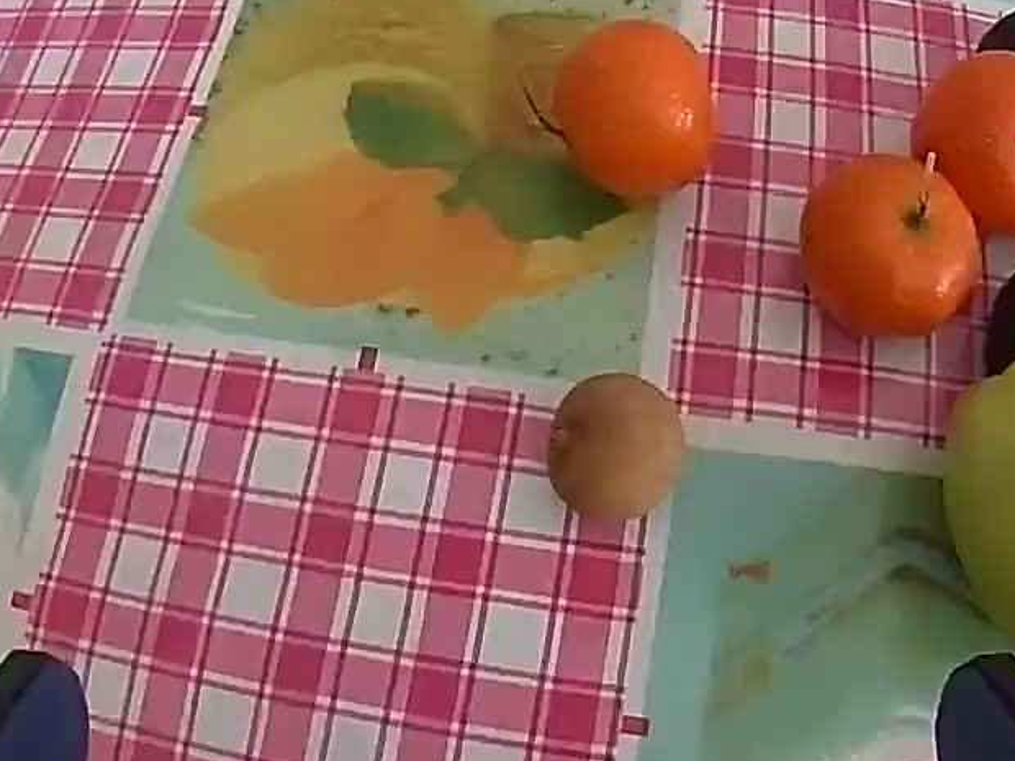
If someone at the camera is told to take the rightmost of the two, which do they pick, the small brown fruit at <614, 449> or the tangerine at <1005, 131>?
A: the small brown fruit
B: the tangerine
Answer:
B: the tangerine
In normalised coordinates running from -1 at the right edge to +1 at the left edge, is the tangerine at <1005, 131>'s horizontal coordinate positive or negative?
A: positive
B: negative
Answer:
B: negative
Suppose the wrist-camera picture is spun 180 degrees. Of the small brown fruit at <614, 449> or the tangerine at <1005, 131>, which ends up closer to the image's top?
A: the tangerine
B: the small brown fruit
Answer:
B: the small brown fruit
